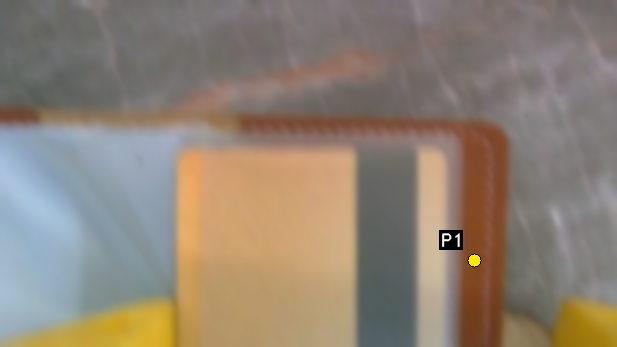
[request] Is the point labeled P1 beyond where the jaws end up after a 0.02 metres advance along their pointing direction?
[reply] no
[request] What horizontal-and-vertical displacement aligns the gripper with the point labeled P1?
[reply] 0.022 metres to the right, 0.008 metres up
